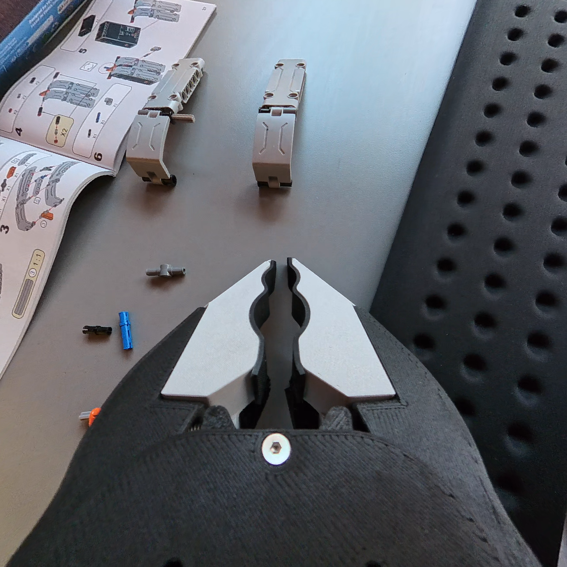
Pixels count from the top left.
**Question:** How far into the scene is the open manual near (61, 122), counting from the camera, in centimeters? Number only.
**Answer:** 18.8

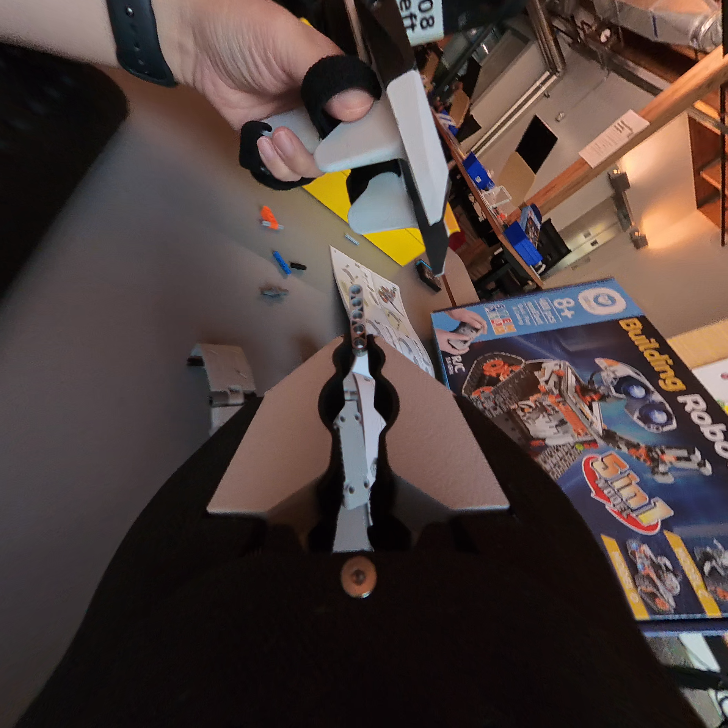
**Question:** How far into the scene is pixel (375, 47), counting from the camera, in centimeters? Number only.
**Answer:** 13.8

